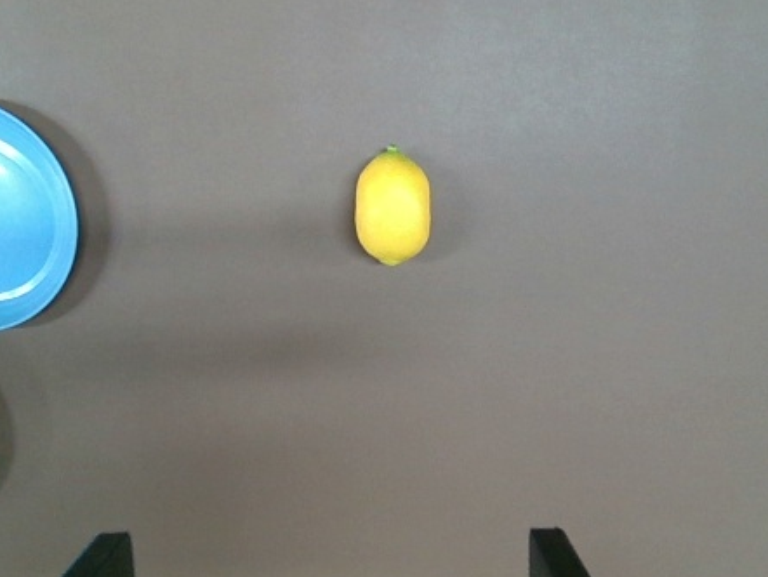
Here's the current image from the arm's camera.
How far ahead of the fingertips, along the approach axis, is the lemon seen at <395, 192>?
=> That'd be 0.345 meters.
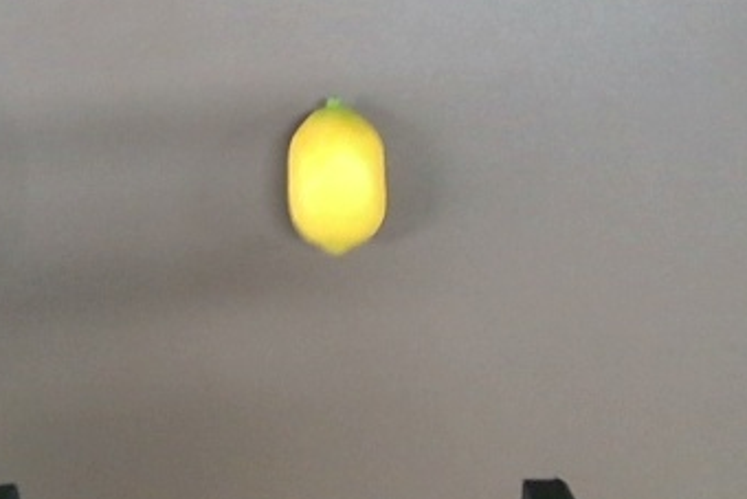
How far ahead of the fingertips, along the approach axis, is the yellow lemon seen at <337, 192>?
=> That'd be 0.324 meters.
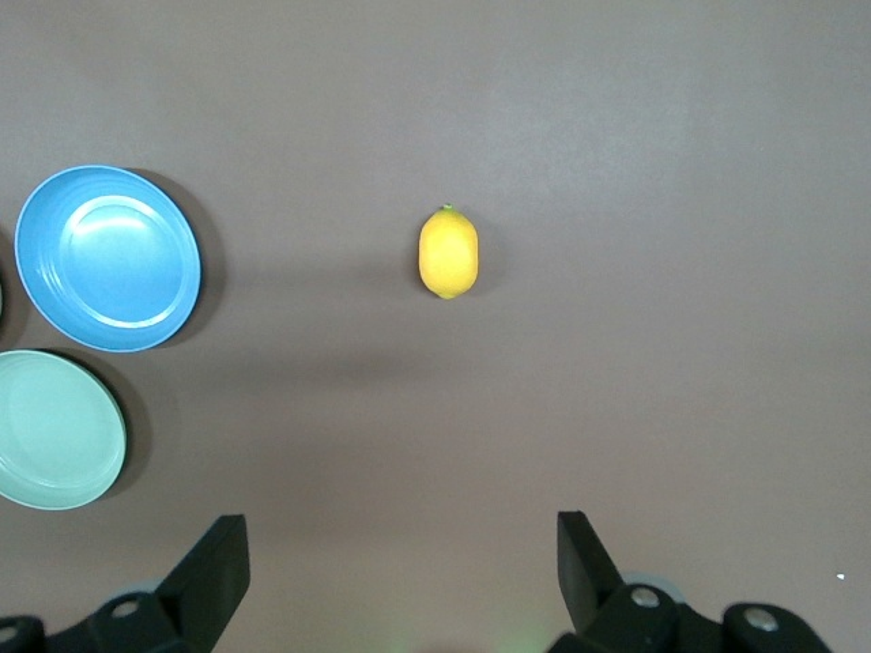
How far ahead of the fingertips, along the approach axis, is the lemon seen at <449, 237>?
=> That'd be 0.343 meters.
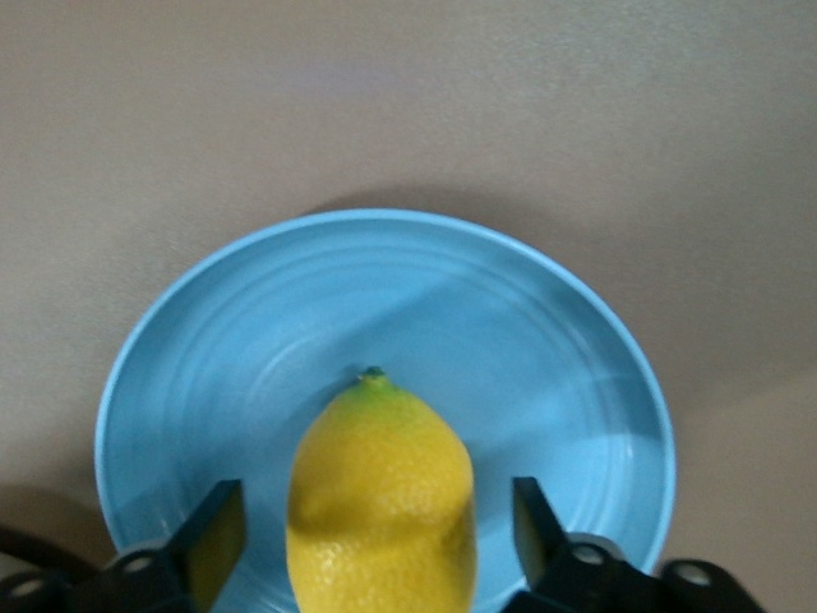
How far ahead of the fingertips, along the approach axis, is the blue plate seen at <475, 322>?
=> That'd be 0.012 meters.
